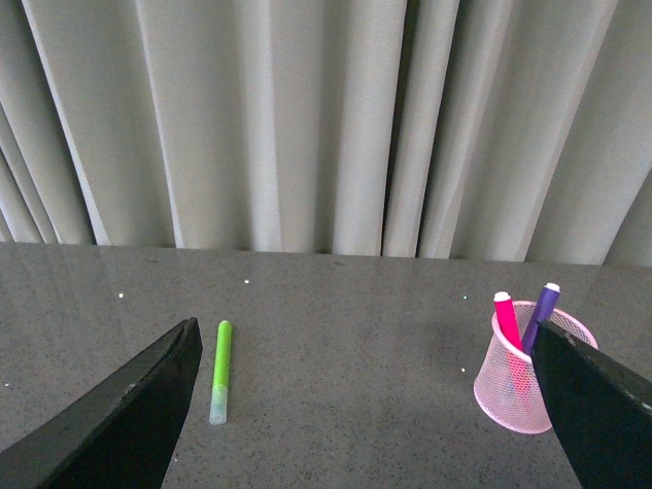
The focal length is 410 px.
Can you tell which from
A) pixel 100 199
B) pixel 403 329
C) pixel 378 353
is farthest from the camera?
pixel 100 199

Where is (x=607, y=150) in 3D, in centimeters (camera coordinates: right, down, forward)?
(40.7, -13.6, 59.2)

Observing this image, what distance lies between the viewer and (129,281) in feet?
1.900

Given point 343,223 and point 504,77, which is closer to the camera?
point 504,77

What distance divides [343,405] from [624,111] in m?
0.542

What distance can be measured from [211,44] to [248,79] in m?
0.061

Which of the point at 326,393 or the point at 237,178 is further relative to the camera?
the point at 237,178

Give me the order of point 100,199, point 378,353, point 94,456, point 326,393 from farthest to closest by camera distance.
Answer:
1. point 100,199
2. point 378,353
3. point 326,393
4. point 94,456

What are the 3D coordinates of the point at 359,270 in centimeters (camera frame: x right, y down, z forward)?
(5.2, 4.0, 63.4)

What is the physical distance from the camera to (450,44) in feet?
1.656

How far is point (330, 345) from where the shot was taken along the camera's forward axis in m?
0.487

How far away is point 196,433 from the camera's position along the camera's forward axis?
37.7 cm

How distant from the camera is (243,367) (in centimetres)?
45.1

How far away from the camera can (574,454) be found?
8.5cm

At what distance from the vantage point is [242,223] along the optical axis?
2.218 ft

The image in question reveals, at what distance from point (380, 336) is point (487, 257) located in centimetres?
29.9

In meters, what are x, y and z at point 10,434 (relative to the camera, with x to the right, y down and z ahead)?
(-0.288, 0.174, 0.370)

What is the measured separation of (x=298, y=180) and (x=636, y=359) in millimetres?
490

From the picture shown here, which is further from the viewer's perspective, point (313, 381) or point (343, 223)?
point (343, 223)

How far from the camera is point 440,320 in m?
0.537

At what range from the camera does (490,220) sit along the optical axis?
2.206 ft

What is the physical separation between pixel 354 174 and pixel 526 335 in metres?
0.314

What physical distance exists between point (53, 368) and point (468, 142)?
57.1 cm
